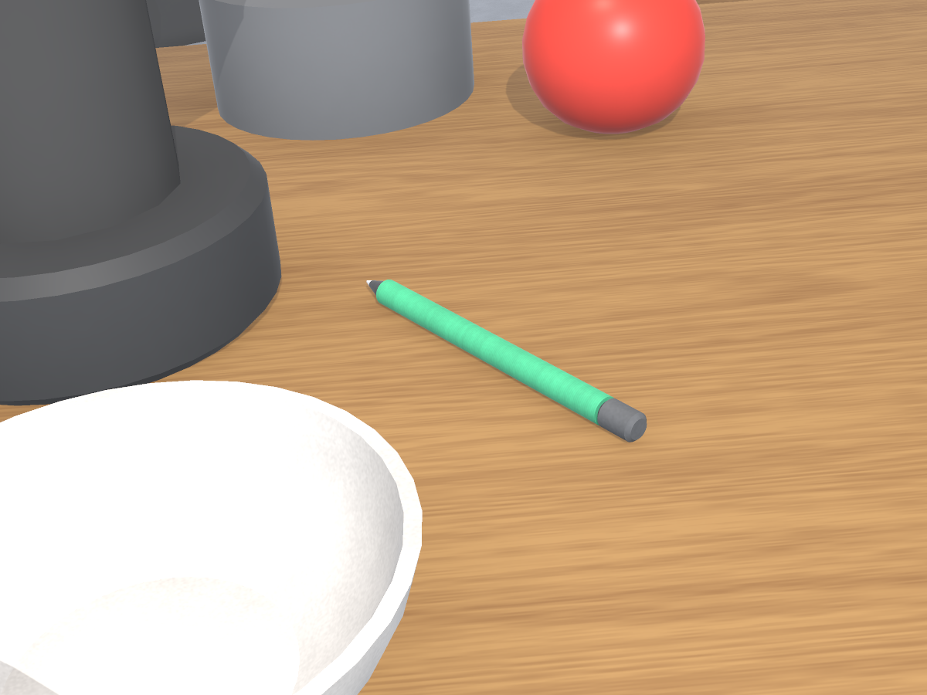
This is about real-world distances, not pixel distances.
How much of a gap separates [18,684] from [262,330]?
129mm

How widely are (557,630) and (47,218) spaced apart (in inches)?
6.29

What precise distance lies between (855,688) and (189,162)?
8.63 inches

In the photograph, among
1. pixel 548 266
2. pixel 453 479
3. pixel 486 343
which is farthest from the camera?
pixel 548 266

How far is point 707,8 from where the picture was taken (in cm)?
54.7

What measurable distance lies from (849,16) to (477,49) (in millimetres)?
164

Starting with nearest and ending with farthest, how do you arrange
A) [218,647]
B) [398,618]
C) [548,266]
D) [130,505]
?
[398,618] → [218,647] → [130,505] → [548,266]

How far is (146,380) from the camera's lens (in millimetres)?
295

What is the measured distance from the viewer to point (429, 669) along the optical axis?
0.210 metres

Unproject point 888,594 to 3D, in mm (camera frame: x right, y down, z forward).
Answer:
(78, 45, 219)

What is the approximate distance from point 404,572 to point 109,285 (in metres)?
0.130

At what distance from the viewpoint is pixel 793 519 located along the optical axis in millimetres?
239

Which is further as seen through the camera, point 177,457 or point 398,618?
point 177,457

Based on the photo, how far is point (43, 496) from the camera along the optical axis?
22.8 centimetres

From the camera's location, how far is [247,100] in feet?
1.438

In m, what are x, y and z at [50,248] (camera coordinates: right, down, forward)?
(-0.099, -0.024, 0.287)

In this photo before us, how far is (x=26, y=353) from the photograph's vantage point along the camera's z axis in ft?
0.921

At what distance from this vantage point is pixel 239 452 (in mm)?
233

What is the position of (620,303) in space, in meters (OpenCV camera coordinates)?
(0.042, -0.012, 0.318)

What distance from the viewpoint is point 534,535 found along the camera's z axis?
23.9cm

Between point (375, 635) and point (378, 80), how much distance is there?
29.0 centimetres

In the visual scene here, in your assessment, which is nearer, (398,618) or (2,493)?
(398,618)

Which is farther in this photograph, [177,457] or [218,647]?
[177,457]
